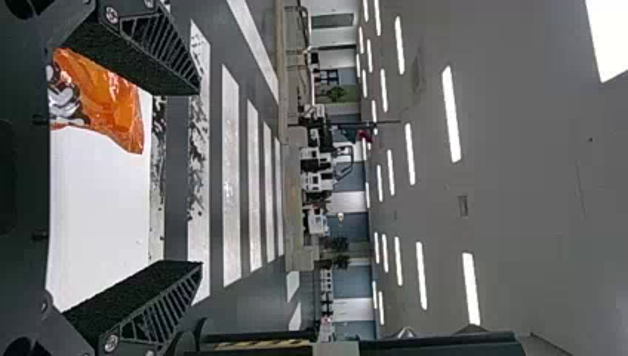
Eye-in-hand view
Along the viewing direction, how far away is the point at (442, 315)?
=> Approximately 5.04 metres.
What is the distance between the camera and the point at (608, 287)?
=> Looks like 1.92 metres.
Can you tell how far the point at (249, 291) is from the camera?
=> 3.84 metres.
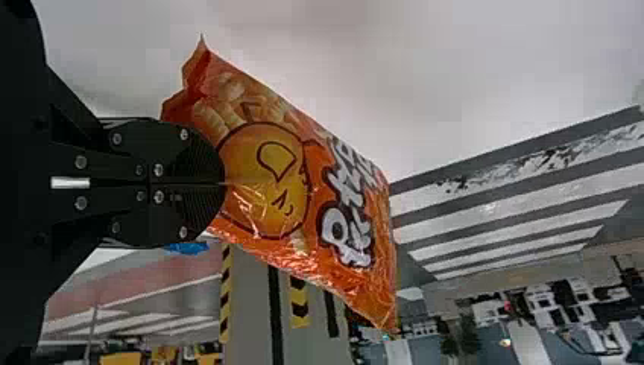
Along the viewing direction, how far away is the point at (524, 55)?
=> Approximately 0.36 metres.
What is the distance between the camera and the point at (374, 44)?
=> Looks like 0.32 metres.
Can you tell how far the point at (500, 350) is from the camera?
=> 11.56 metres.
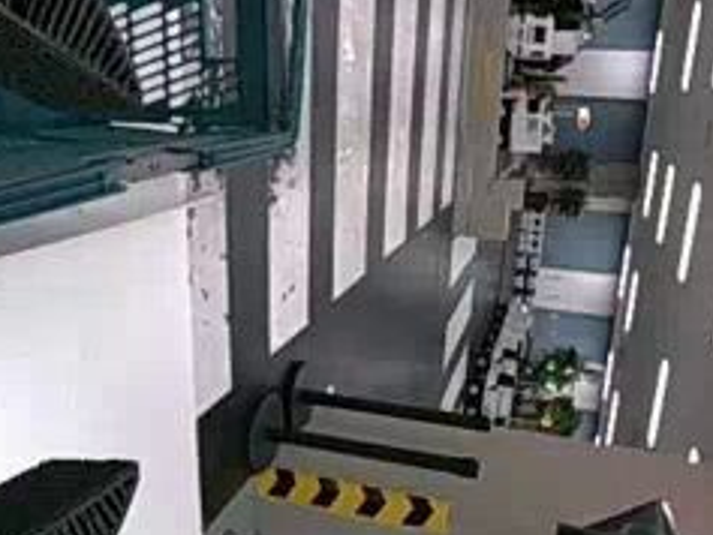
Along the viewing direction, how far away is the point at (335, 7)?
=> Approximately 2.92 metres.
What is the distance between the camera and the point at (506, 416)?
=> Looks like 9.85 metres.
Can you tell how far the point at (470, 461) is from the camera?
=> 2.38 metres.
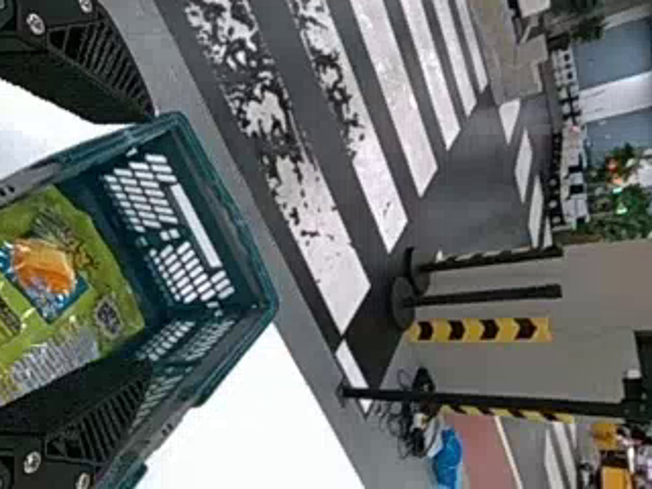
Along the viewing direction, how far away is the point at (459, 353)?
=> Approximately 2.66 metres.
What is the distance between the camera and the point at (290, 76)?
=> Looks like 2.07 metres.
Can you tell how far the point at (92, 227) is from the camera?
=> 0.40 metres.
